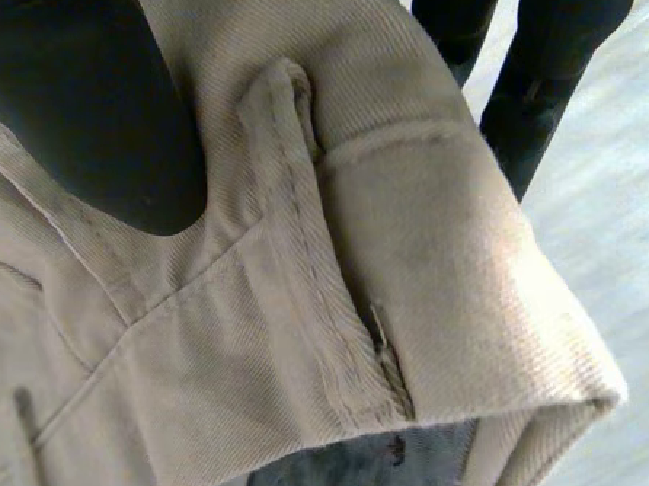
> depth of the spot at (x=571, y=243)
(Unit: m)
Looks like 0.498 m.
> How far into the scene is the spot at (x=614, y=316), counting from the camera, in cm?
Depth: 48.7 cm.
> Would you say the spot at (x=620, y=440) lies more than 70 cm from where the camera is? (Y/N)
N
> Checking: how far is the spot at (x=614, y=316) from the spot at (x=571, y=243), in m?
About 0.069 m apart.
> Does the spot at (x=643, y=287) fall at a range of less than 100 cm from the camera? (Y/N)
Y
